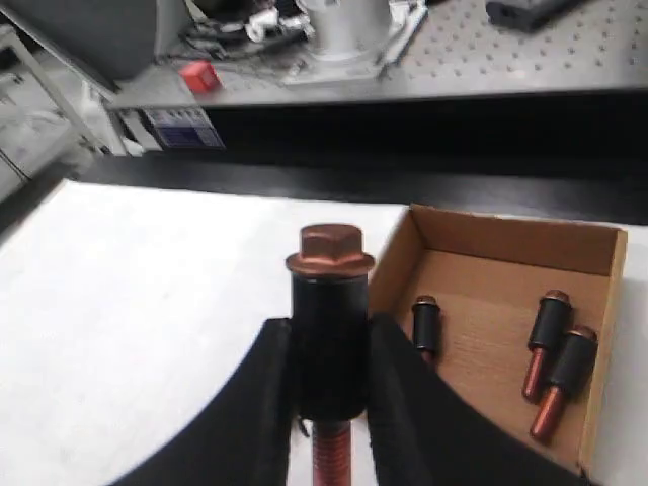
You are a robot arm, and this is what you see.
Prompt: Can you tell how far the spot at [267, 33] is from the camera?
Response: approximately 87.9 cm

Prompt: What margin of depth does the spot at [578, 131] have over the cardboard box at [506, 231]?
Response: approximately 11.8 cm

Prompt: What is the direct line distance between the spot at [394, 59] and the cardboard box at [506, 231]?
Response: approximately 36.1 cm

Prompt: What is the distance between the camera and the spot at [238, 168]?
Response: approximately 75.8 cm

